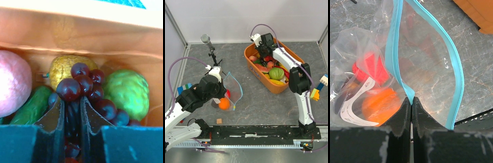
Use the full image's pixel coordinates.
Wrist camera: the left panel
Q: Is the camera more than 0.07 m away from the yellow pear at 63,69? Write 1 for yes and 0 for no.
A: 1
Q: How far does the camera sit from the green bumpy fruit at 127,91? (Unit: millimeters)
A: ~162 mm.
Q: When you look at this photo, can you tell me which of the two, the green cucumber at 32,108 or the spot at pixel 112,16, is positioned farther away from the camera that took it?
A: The green cucumber at 32,108.
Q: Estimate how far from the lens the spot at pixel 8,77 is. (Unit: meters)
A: ~0.131 m.
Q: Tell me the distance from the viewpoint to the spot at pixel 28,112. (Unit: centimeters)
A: ~14.9 cm.
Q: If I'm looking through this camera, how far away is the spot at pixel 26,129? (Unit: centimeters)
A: ~3.3 cm.
